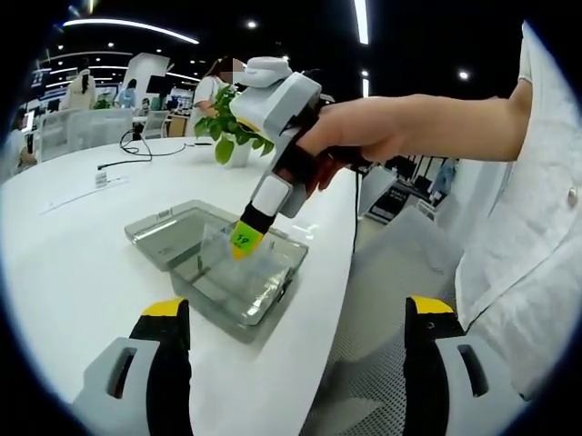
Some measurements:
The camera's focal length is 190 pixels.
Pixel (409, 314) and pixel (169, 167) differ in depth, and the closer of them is pixel (409, 314).
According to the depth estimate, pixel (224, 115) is 59.9 cm from the camera.
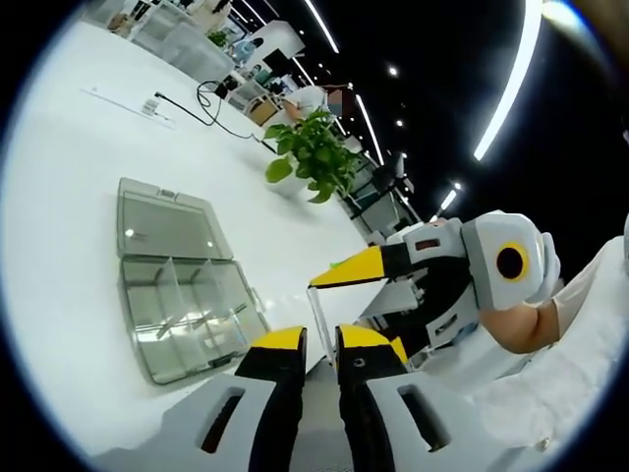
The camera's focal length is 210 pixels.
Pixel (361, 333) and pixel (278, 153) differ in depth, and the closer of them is pixel (361, 333).
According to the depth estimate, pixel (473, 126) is 228.0 cm from the camera.
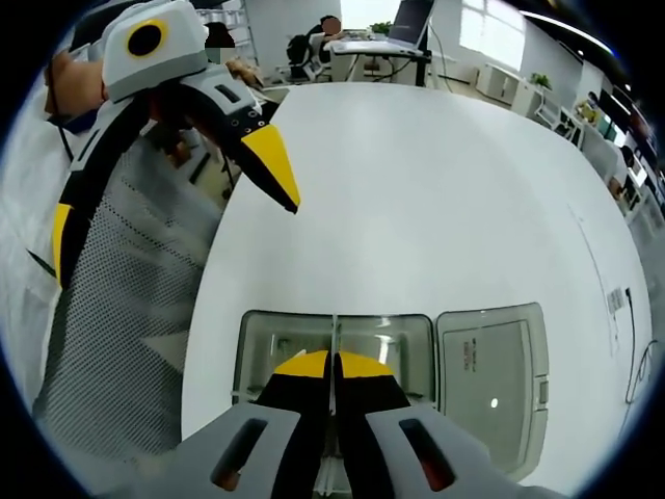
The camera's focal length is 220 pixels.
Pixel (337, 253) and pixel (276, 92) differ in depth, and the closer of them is pixel (337, 253).
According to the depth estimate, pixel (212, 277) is 19.5 cm from the camera.
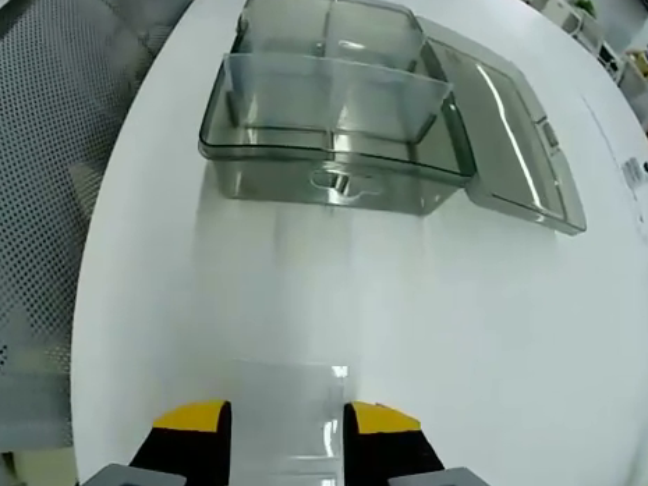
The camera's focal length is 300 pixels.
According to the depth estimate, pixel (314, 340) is 12.9 cm from the camera.
